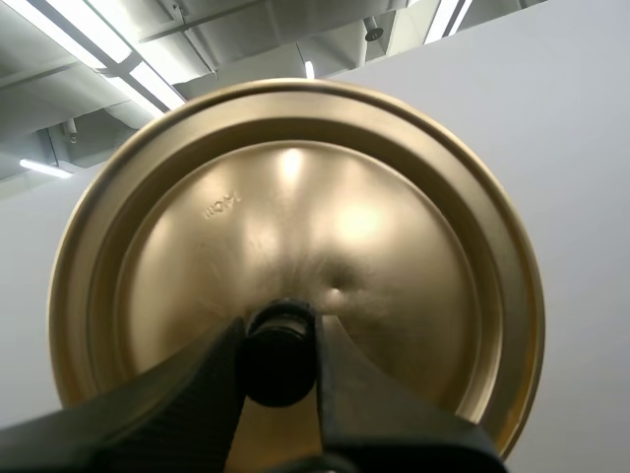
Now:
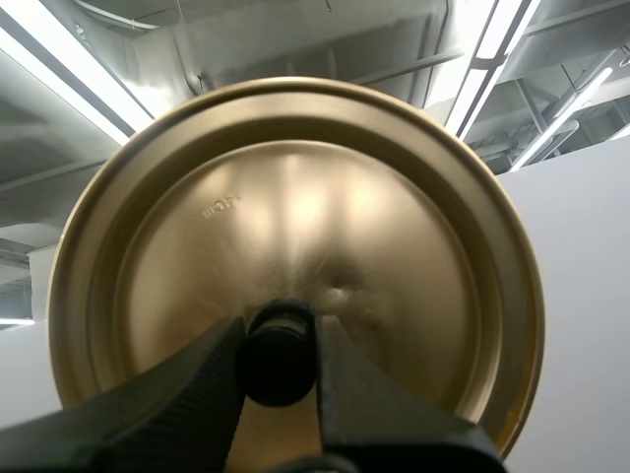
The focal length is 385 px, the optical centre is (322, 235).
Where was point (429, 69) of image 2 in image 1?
out of view
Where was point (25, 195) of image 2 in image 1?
out of view
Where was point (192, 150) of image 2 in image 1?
moved
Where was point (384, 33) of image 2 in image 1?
out of view
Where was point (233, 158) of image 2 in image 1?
moved
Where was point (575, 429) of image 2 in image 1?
[551, 328]
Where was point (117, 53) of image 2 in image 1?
out of view
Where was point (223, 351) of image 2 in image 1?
on the gripper
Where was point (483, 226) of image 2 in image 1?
moved
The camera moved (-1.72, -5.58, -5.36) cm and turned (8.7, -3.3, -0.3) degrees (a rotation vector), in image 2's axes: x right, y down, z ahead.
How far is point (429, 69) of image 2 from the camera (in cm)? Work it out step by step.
Match in image 1: out of view, so can't triangulate
Depth by eye ≈ 254.9 cm
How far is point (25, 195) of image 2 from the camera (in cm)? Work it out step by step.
Match in image 1: out of view, so can't triangulate
Depth by eye ≈ 259.4 cm
